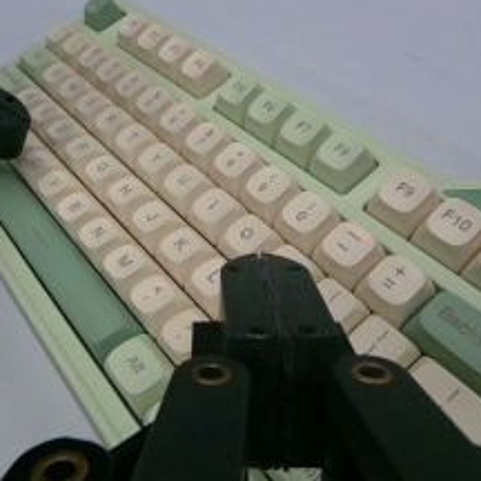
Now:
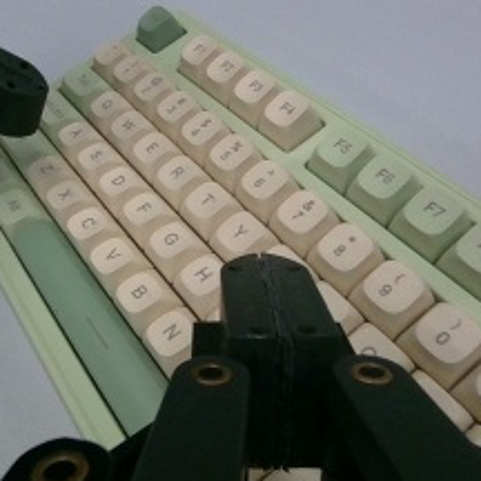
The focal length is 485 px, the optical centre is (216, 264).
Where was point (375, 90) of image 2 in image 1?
[287, 57]
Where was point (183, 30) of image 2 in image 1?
[123, 12]
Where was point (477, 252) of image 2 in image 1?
[330, 153]
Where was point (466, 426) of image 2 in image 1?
[314, 275]
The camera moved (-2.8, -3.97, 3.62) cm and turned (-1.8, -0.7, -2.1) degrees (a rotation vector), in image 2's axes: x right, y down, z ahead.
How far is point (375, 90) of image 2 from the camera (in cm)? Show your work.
Match in image 1: (287, 57)
Lens distortion: small
With the camera's turn undone = (287, 57) rotated by (1.8, 0.7, 2.1) degrees = (302, 41)
Shift in x = 302 - 375 = -73 px
Pixels from centre = 302 - 216 = 86 px
Depth = (focal length · move right - pixels from centre · move ahead) / shift = (485 · (-2.8) - 86 · 3.62) / (-73) = (-1358 - 311.32) / (-73) = -1669.32 / (-73) = 22.9 cm
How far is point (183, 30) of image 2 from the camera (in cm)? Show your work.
Match in image 1: (123, 12)
Lens distortion: small
With the camera's turn undone = (123, 12) rotated by (1.8, 0.7, 2.1) degrees = (137, -10)
Shift in x = 137 - 183 = -46 px
Pixels from centre = 137 - 216 = -79 px
Depth = (focal length · move right - pixels from centre · move ahead) / shift = (485 · (-2.8) - (-79) · 3.62) / (-46) = (-1358 - (-285.98)) / (-46) = -1072.02 / (-46) = 23.3 cm
